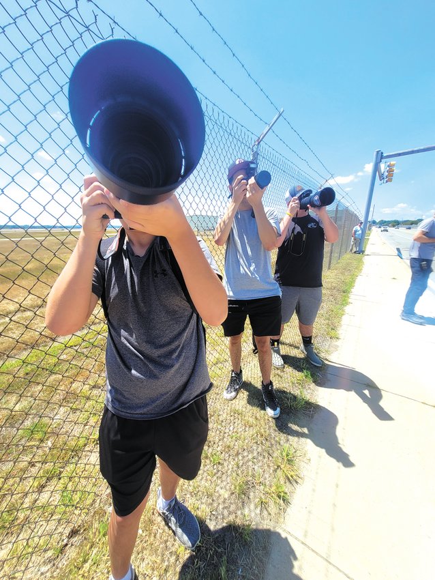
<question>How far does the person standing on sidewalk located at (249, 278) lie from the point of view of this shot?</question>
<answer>193.7 centimetres.</answer>
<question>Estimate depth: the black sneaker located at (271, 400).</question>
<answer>203.1 centimetres.</answer>
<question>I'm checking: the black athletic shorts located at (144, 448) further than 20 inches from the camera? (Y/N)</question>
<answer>Y.</answer>
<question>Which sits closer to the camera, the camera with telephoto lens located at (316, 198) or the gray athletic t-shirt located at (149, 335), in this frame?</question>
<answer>The gray athletic t-shirt.</answer>
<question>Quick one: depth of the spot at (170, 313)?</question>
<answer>102.5 centimetres.</answer>
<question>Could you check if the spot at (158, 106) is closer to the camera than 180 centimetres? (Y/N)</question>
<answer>Y.</answer>
